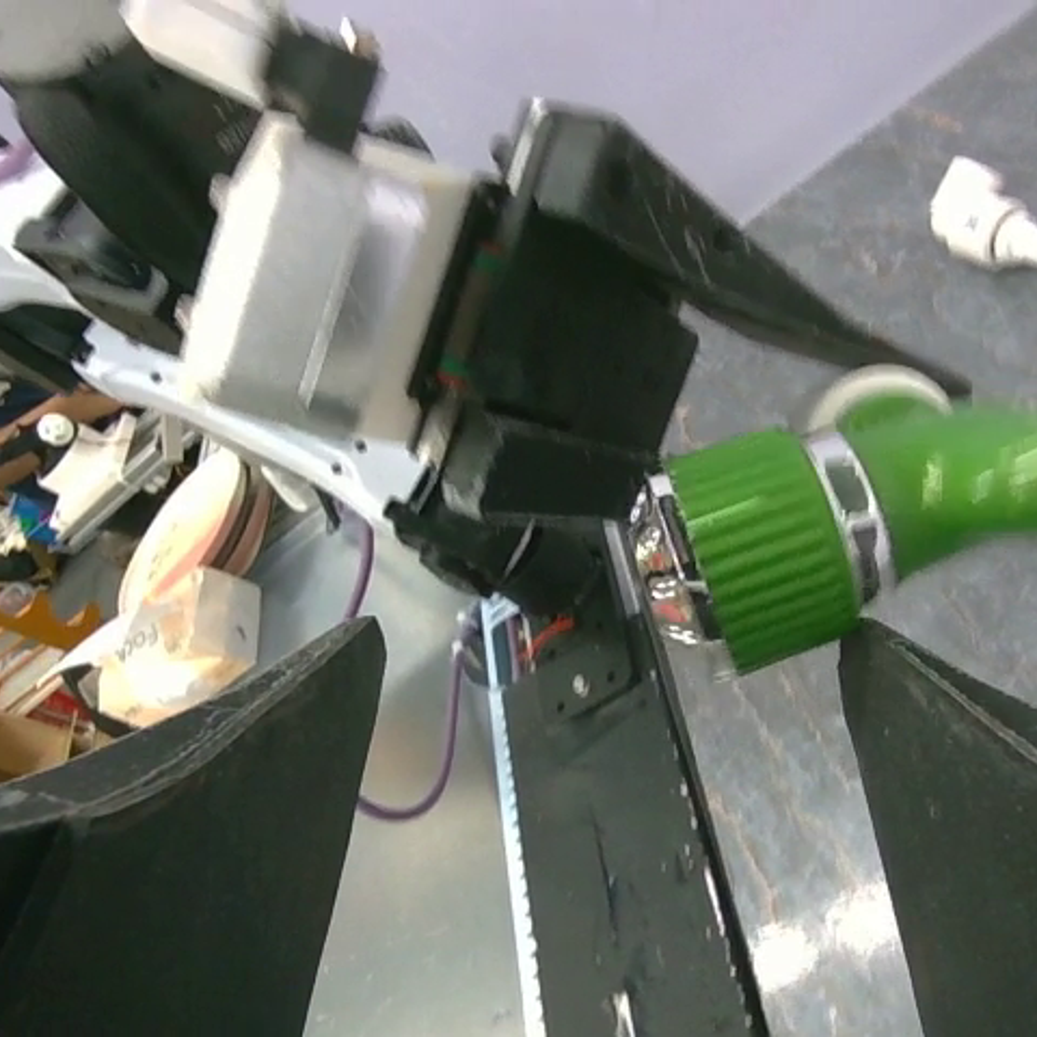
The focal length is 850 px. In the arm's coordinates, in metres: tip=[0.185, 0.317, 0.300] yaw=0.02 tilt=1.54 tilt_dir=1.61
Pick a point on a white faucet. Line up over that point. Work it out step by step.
White faucet: pixel (988, 227)
Where the gripper would land: (1016, 934)
Gap right in the image ~ 0.097 m (as if seen from straight overhead; perspective puts the point's pixel left of the landing spot)
Gap up in the image ~ 0.352 m
Image right, in the arm's axes = (cos(yaw), sin(yaw)) = (cos(0.02), sin(0.02)) = (1.000, 0.020)
Image up, in the arm's axes = (-sin(yaw), cos(yaw)) = (-0.020, 1.000)
Move = gap right * image right + gap up * image up = 0.097 * (1.000, 0.020) + 0.352 * (-0.020, 1.000) = (0.090, 0.354) m
New position = tip + move = (0.185, 0.317) + (0.090, 0.354) = (0.275, 0.671) m
Distance to move = sqrt(0.090**2 + 0.354**2) = 0.365 m
Lined up before the move (within 0.02 m)? 0.365 >= 0.02, so no
